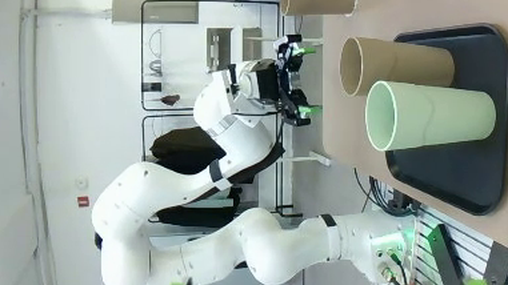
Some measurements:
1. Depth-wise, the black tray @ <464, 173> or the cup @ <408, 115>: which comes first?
the cup
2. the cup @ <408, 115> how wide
7.2 centimetres
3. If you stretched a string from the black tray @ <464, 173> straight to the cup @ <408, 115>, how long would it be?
18.9 centimetres
